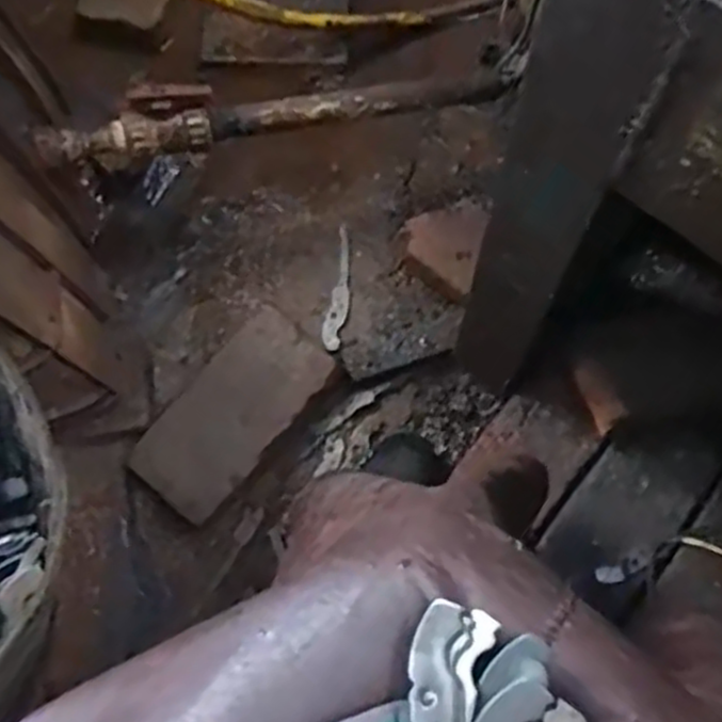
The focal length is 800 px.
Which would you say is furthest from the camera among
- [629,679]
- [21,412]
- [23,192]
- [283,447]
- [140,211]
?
[140,211]

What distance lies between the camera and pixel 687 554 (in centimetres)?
83.1

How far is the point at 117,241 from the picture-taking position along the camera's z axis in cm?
109.2

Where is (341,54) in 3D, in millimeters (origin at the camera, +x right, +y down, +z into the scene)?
(-25, -422, 1133)

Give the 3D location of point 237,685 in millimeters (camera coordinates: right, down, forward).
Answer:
(-62, 164, 403)

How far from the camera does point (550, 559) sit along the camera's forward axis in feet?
2.754

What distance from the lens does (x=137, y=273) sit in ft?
3.543

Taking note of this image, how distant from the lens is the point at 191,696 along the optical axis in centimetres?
40.6

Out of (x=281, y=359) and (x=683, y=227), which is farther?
(x=281, y=359)

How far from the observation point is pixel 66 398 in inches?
33.76

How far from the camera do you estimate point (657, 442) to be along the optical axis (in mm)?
856

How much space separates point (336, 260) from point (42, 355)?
0.399 metres

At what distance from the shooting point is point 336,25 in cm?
109.8

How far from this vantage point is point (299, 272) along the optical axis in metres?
1.031

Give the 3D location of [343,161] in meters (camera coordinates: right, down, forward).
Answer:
(-0.021, -0.265, 1.088)

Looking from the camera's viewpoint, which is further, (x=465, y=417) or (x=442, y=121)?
(x=442, y=121)

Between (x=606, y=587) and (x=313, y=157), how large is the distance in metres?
0.657

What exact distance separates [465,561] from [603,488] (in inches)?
18.98

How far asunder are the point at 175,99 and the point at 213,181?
223 mm

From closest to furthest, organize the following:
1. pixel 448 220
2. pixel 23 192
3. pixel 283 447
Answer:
1. pixel 23 192
2. pixel 283 447
3. pixel 448 220

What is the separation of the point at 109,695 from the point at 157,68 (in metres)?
0.943

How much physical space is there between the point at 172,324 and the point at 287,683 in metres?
0.660

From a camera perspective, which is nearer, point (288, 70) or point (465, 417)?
point (465, 417)
